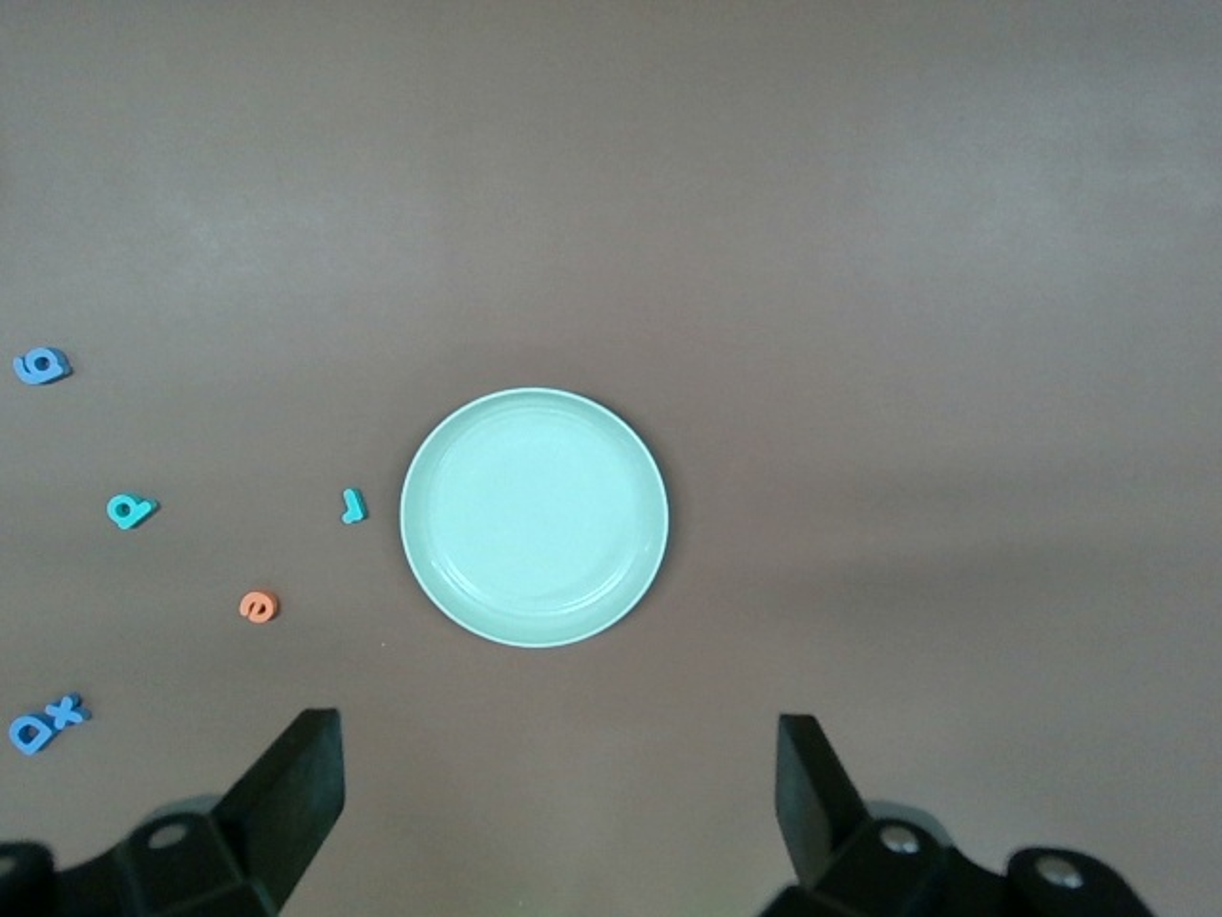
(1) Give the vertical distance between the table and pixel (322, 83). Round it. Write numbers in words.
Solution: Zero inches
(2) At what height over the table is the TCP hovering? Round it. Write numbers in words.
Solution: Sixteen inches
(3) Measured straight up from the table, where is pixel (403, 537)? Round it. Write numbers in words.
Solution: One inch
